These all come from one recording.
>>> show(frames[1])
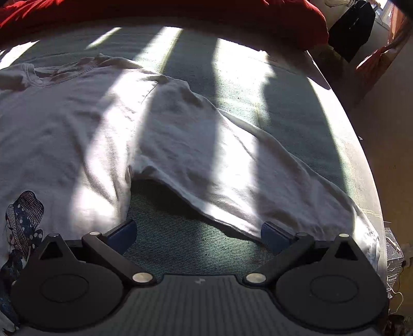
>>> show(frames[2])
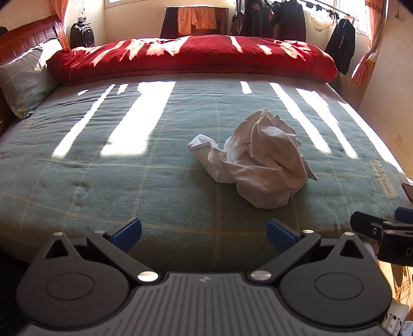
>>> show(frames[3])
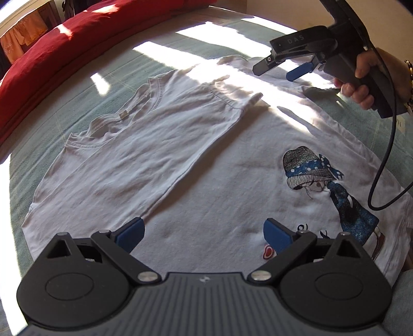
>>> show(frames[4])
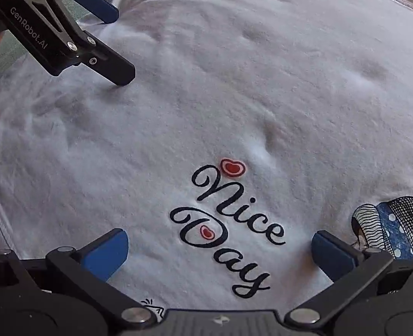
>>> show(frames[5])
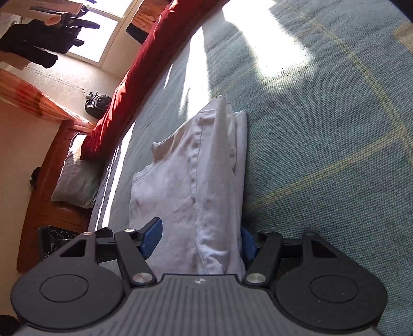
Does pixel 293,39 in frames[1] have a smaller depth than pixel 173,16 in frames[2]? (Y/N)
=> Y.
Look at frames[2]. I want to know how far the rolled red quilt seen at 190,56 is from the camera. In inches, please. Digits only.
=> 32.6
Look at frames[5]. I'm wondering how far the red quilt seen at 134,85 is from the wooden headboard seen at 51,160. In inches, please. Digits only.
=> 45.6
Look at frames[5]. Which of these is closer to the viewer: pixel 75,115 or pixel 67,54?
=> pixel 75,115
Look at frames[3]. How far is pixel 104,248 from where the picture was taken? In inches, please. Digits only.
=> 3.0
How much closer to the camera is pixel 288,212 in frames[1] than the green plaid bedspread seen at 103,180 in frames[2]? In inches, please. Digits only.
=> 7.6
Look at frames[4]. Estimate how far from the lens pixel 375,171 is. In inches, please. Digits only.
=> 5.8
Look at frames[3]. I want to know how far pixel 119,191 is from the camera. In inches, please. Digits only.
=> 8.3
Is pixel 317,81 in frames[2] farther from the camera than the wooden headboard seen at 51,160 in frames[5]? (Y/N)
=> N.
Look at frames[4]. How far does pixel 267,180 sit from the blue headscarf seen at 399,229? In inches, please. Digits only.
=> 3.3
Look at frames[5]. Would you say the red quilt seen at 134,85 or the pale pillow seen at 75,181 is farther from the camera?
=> pale pillow
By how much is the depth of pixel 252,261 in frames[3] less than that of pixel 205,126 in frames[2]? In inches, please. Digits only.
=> 14.3
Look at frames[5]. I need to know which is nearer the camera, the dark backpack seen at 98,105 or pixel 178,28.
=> pixel 178,28
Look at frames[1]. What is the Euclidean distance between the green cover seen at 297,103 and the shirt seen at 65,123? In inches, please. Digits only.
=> 15.1
